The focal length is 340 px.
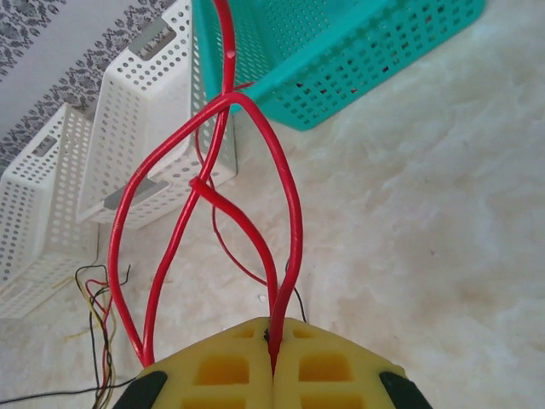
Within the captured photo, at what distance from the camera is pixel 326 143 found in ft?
1.09

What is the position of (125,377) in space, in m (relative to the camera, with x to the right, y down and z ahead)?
(-0.169, 0.195, 0.382)

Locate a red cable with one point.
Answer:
(295,215)

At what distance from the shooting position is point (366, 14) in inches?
8.53

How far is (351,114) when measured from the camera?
1.075 feet

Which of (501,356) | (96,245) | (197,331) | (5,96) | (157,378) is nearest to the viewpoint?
(157,378)

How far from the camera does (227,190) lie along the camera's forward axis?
0.39 meters

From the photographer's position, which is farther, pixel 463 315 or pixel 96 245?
pixel 96 245

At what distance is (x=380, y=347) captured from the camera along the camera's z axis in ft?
0.78

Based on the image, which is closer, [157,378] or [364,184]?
[157,378]

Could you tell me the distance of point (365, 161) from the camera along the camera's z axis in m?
0.30

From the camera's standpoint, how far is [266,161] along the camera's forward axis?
0.37 meters

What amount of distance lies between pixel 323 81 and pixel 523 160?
0.16 m

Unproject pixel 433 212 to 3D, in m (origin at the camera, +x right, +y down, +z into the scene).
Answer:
(0.120, 0.003, 0.249)

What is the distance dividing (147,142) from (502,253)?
0.50m

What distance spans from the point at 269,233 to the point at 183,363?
26.7cm

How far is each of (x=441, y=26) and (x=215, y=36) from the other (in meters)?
0.21

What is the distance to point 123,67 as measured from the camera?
550mm
